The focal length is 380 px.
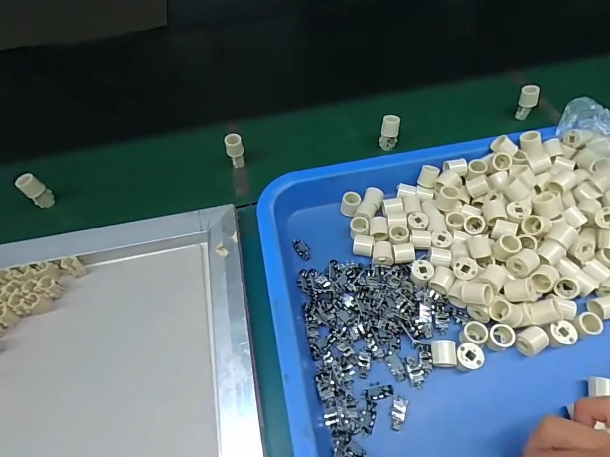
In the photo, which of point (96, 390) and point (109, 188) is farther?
point (109, 188)

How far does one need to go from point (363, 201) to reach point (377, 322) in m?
0.129

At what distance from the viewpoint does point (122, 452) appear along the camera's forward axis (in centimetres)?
38.0

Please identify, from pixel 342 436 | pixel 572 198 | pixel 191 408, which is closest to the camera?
pixel 342 436

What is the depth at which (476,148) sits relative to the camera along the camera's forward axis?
403 mm

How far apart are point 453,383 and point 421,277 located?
0.091 m

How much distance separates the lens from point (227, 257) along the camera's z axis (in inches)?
14.20

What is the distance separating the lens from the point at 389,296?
34.0cm

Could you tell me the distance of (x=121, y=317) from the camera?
0.441m

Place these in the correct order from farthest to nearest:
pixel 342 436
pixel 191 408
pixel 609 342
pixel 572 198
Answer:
pixel 191 408, pixel 572 198, pixel 609 342, pixel 342 436

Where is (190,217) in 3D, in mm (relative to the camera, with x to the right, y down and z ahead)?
(-117, -11, 383)

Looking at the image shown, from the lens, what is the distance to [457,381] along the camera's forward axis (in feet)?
1.018

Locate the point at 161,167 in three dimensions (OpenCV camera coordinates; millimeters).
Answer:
(-247, -106, 649)

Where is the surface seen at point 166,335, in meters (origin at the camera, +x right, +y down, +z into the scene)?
(-0.179, 0.138, 0.484)

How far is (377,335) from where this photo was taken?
12.80 inches

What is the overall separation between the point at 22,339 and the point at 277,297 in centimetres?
25.2

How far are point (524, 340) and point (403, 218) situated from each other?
148 mm

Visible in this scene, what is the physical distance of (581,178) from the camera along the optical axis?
1.238 feet

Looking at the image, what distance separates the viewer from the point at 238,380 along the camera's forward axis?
0.984 ft

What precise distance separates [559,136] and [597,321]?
0.670 feet

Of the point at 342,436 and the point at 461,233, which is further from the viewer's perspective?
the point at 461,233

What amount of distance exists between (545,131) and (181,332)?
50.3 centimetres

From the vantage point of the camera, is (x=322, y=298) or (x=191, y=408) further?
(x=191, y=408)
